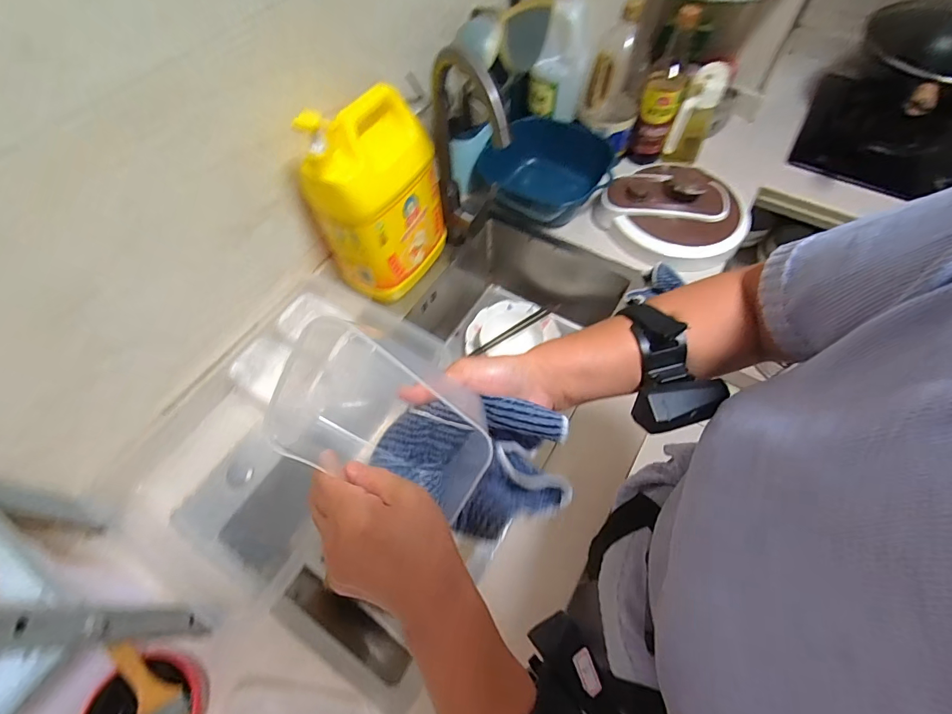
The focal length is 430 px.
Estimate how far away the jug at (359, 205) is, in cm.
67.5
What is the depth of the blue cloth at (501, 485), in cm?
32.2
